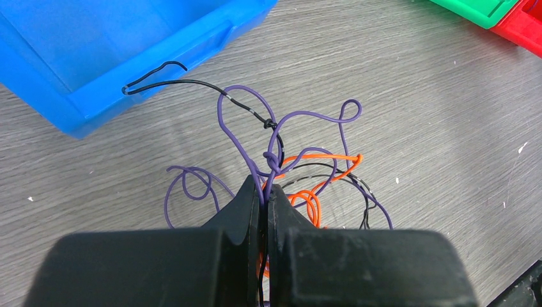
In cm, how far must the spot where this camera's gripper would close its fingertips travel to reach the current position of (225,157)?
8.1

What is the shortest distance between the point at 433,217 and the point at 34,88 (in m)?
0.351

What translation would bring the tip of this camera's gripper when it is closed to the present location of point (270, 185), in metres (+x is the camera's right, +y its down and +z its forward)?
(0.003, -0.004, -0.027)

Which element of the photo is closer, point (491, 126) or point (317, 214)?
point (317, 214)

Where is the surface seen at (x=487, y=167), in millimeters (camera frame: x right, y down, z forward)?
(275, 16, 346)

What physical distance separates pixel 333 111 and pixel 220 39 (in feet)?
0.419

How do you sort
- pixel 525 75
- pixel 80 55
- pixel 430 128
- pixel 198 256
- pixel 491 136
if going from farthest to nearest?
pixel 525 75, pixel 491 136, pixel 430 128, pixel 80 55, pixel 198 256

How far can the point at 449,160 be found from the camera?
31.9 cm

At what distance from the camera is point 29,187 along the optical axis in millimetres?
173

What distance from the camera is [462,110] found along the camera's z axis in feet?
1.095

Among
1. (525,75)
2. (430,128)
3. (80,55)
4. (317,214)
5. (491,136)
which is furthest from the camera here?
(525,75)

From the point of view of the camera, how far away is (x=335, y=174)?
26.1cm

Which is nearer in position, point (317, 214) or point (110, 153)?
point (110, 153)

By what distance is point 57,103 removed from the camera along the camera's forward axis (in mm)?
124

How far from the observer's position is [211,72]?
221mm

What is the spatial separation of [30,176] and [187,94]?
4.48 inches

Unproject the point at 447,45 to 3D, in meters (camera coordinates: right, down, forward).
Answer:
(0.214, -0.132, 0.331)

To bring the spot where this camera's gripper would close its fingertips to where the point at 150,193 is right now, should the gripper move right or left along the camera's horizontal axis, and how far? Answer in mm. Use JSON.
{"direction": "left", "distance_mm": 84}

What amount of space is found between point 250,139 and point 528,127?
410mm

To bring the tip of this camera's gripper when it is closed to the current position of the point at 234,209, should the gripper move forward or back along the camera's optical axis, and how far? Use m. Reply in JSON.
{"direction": "back", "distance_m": 0.050}

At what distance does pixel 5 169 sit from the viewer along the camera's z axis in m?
0.169

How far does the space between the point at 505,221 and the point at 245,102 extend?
37.1 cm

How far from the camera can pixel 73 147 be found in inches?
7.21

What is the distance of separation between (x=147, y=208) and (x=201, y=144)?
0.061m

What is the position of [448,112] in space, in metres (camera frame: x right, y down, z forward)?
(0.210, -0.050, 0.325)

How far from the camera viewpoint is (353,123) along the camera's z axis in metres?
0.271

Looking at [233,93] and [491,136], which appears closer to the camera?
[233,93]
